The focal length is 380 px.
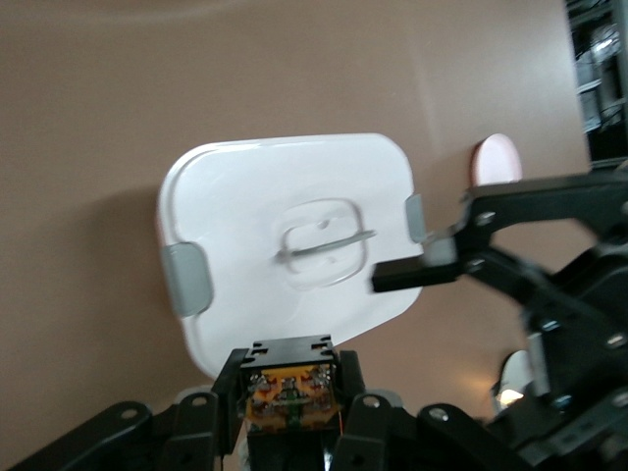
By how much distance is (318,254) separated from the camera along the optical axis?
42.5 centimetres

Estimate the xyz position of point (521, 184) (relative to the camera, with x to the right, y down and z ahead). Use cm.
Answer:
(10.5, -2.8, 19.5)

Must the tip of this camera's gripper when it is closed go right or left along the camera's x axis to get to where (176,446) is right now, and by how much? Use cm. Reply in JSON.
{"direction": "left", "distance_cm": 2.3}

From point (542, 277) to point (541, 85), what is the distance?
1085mm

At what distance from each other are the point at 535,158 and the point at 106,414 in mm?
1148

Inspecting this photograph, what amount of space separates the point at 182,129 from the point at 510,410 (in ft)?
1.507

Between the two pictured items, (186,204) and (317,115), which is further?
(317,115)

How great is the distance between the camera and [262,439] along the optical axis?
5.15 inches

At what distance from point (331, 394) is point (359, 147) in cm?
36.7

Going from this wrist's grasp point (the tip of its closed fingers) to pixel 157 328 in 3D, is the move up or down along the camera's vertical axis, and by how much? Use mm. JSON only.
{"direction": "down", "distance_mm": 47}

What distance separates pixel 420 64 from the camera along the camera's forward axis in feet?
2.472

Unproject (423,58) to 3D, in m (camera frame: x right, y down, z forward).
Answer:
(0.213, -0.364, 0.758)

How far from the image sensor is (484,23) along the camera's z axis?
2.893 feet

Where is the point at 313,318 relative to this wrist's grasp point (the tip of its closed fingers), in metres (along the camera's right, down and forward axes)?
(0.006, 0.024, 0.253)

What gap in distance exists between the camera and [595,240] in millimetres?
192

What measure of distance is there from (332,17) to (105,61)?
14.51 inches

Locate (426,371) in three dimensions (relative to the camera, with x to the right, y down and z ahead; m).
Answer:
(0.218, 0.263, 0.757)

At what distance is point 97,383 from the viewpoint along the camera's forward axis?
0.431 m

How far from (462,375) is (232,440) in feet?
2.665

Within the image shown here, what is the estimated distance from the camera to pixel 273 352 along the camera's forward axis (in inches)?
5.57

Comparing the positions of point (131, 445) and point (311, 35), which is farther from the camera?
point (311, 35)

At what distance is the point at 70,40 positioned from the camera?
41.7cm

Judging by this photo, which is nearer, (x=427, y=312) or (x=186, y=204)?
(x=186, y=204)

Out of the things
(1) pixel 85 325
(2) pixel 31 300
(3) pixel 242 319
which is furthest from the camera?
(1) pixel 85 325

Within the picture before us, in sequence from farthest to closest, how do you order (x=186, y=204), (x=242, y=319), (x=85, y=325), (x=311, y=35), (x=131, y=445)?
(x=311, y=35), (x=85, y=325), (x=242, y=319), (x=186, y=204), (x=131, y=445)

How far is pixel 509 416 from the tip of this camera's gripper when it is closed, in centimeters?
14.4

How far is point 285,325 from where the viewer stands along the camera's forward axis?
396 mm
